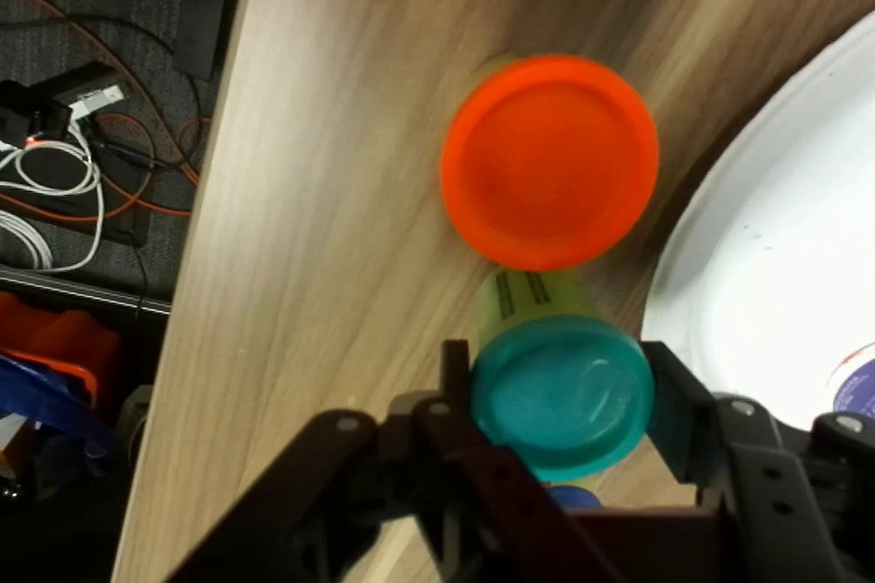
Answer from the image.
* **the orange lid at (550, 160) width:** 0.050 m
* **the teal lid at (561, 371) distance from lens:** 0.151 m
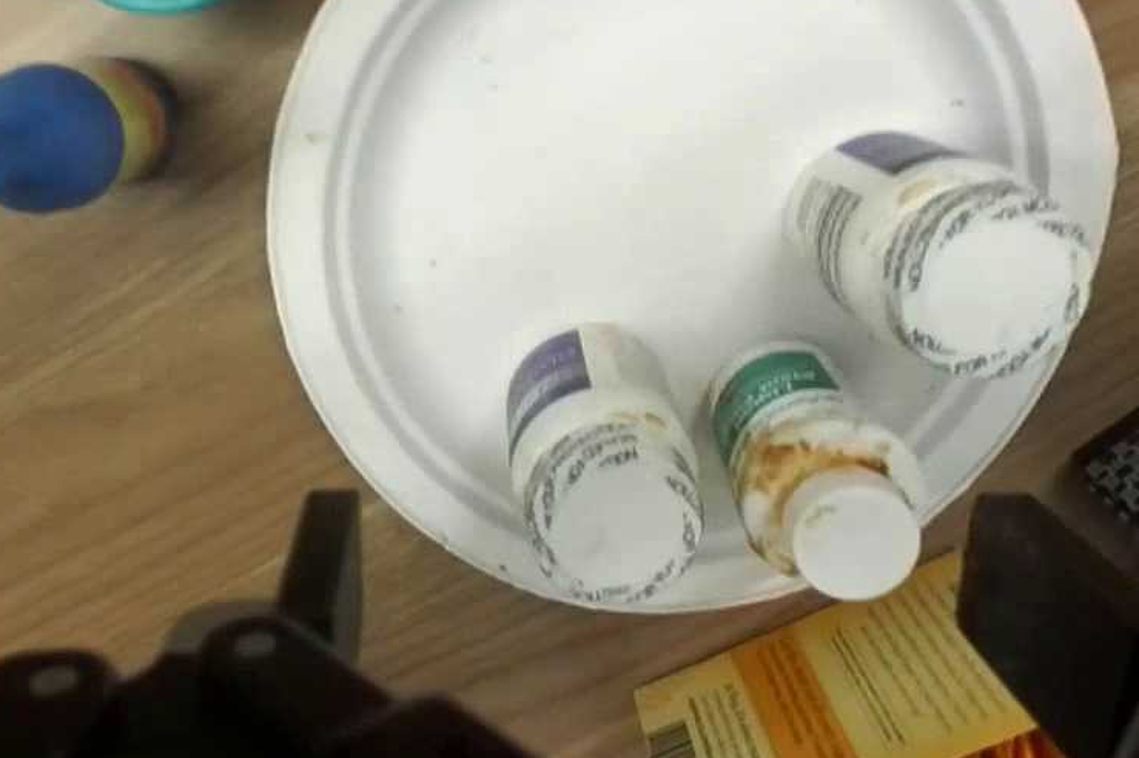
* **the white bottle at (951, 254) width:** 0.043 m
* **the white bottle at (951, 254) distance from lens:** 0.234 m
